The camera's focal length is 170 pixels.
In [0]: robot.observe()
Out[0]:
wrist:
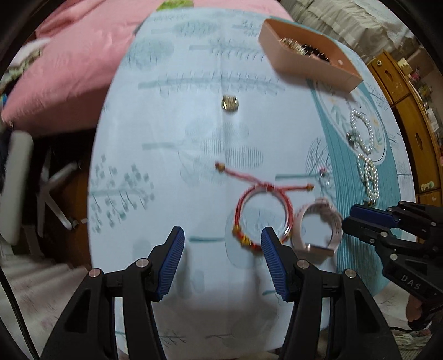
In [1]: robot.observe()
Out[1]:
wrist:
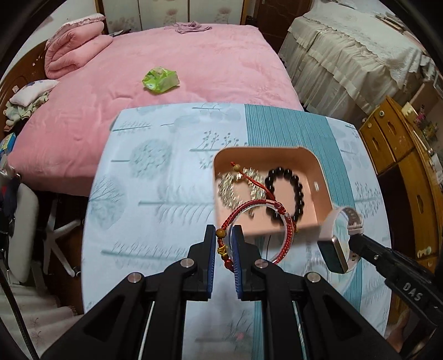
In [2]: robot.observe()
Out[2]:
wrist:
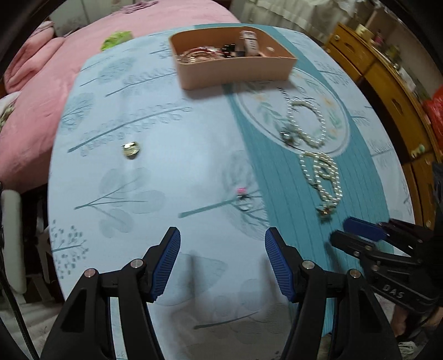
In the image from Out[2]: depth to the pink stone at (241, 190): 17.4 centimetres
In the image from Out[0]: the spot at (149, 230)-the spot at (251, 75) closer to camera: the spot at (149, 230)
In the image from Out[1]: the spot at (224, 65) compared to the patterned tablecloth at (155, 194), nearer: the patterned tablecloth at (155, 194)
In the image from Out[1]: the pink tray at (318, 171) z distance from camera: 25.0 centimetres
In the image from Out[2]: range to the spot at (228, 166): 18.0 centimetres
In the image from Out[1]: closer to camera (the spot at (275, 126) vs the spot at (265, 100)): the spot at (275, 126)
